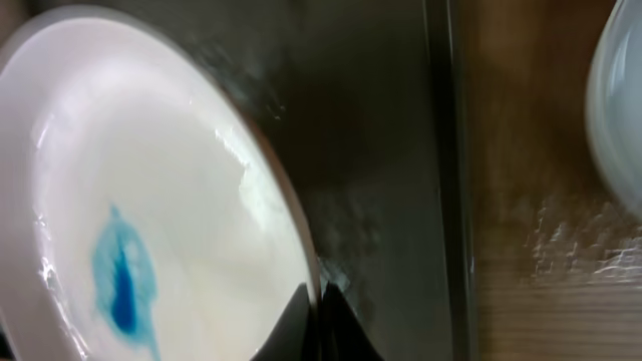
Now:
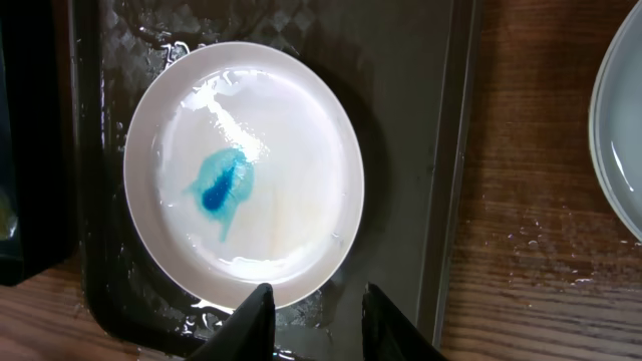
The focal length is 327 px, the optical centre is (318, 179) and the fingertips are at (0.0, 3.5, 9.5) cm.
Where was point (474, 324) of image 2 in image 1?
[508, 326]
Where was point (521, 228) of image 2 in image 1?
[537, 230]
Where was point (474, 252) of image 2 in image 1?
[496, 260]
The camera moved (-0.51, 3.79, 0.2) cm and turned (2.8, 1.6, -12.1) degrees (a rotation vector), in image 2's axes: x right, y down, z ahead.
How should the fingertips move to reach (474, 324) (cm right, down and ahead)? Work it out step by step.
Match in image 1: (508, 326)
Lens distortion: small
Without the rotation = (508, 326) rotated by (-2.8, -1.6, 12.1) degrees = (464, 380)
Disparity in y = 380 - 324 = 56 px
Pixels from centre = 380 - 179 = 201 px
Depth = (focal length · move down - pixels from centre · move ahead) / disparity = (327 · 3.79 - 201 · 0.2) / 56 = (1239.33 - 40.2) / 56 = 1199.13 / 56 = 21.4 cm
Right of the camera ≈ 10.4 cm
Down from the camera ≈ 9.6 cm
From the fingertips = (right, down, depth) - fingertips = (10.4, 9.6, 21.4) - (0.0, 3.5, 9.5) = (10.4, 6.1, 11.9) cm
Is that point where the fingertips would close? no
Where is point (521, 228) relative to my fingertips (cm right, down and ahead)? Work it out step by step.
Match in image 1: (537, 230)
Lens distortion: small
Without the rotation = (537, 230) rotated by (-2.8, -1.6, 12.1) degrees = (510, 289)
Disparity in y = 289 - 228 = 61 px
Pixels from centre = 289 - 179 = 110 px
Depth = (focal length · move down - pixels from centre · move ahead) / disparity = (327 · 3.79 - 110 · 0.2) / 61 = (1239.33 - 22) / 61 = 1217.33 / 61 = 20.0 cm
Right of the camera ≈ 12.6 cm
Down from the camera ≈ 3.0 cm
From the fingertips = (right, down, depth) - fingertips = (12.6, 3.0, 20.0) - (0.0, 3.5, 9.5) = (12.6, -0.5, 10.5) cm
Is that point where the fingertips would close? no
